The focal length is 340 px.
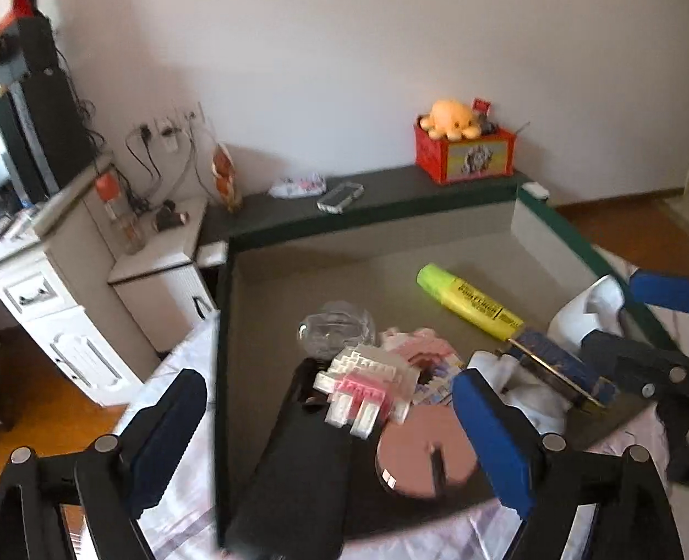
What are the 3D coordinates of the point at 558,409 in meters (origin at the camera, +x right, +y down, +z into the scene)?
(0.112, 0.067, 0.141)

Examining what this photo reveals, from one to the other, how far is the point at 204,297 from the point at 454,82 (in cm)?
113.1

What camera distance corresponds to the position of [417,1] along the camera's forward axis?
2.746 feet

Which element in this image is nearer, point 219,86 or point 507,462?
point 507,462

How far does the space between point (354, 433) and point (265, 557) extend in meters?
0.07

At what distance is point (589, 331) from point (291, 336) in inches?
7.82

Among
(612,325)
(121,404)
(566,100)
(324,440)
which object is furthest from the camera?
(566,100)

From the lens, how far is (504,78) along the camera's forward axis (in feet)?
3.46

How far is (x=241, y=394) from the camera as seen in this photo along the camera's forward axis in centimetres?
18.0

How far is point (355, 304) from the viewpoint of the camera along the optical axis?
26.7cm

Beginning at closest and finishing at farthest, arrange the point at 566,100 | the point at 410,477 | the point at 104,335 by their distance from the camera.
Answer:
1. the point at 410,477
2. the point at 104,335
3. the point at 566,100

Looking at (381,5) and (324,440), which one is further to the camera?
(381,5)

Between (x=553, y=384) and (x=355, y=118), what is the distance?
110.4cm

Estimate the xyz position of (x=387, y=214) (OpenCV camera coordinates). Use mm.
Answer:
(37, -55, 282)

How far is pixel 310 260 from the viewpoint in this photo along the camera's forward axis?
0.955 feet

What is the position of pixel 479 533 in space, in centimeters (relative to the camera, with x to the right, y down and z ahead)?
(7.4, 13.4, 13.3)

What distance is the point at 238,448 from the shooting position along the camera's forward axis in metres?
0.15

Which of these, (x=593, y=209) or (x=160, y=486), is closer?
(x=160, y=486)

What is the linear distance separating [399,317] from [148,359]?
3.389 feet

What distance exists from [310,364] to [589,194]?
2012mm

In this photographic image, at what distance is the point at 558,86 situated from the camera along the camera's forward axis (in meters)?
1.10

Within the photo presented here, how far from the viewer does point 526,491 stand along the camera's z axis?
2.27 inches

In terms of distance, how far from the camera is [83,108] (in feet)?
2.58
